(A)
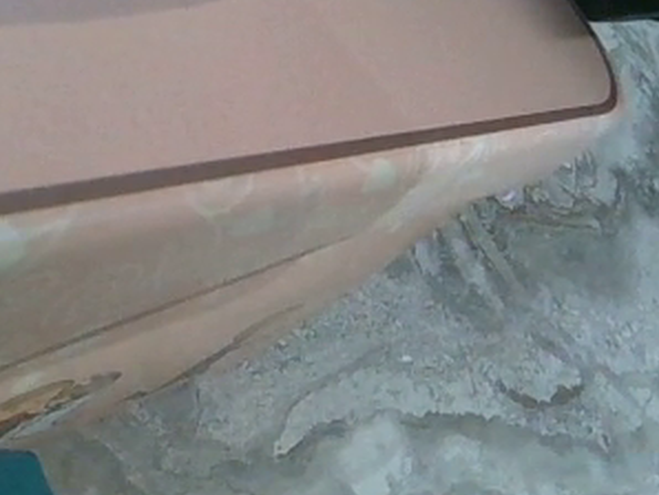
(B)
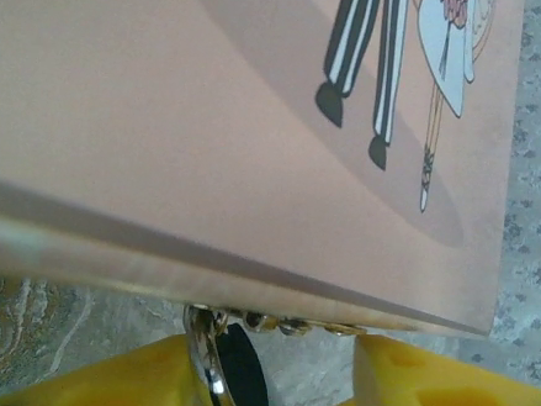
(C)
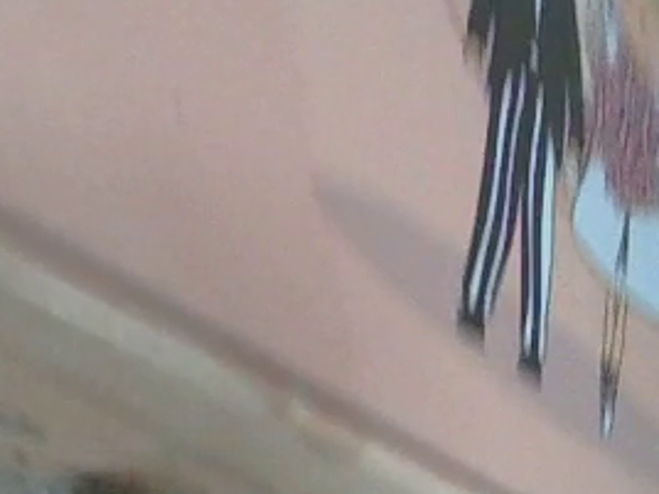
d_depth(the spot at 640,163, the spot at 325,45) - 2.5 in
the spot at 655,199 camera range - 6.5 in
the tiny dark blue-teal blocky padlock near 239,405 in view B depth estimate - 3.4 in
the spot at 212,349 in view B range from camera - 3.3 in
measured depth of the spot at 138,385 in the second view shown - 2.8 in
